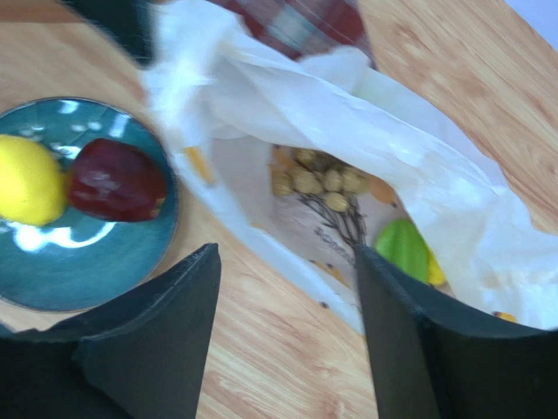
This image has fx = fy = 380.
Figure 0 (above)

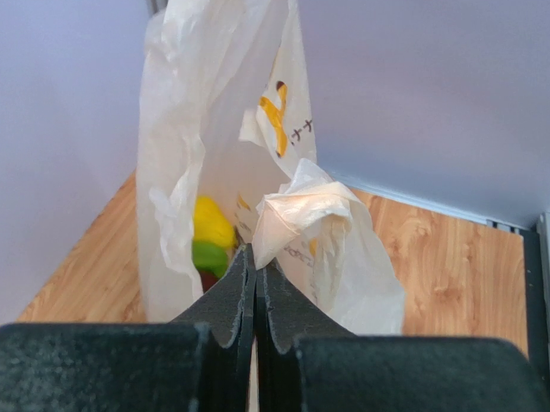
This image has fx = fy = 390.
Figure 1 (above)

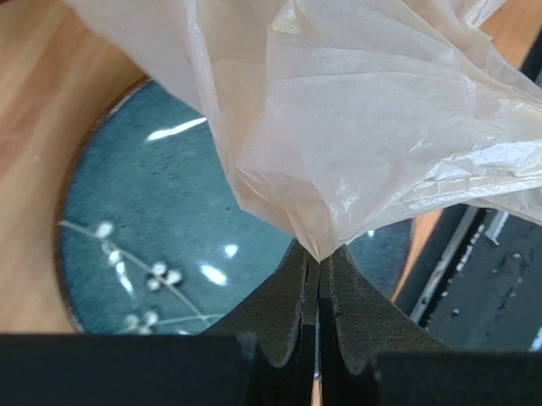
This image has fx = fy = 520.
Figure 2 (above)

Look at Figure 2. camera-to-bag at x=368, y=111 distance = 12 cm
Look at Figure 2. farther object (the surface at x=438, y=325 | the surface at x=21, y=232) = the surface at x=438, y=325
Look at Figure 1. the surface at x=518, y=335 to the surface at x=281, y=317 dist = 62 cm
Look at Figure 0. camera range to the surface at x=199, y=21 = 21 cm
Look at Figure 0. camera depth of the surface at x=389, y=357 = 10 cm
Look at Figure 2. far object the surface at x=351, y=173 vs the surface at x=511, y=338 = the surface at x=511, y=338
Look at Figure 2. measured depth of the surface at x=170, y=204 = 29 cm
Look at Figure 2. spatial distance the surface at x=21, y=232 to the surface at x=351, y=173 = 22 cm
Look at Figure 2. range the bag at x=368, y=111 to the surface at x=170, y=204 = 19 cm
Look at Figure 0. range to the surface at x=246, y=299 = 42 cm
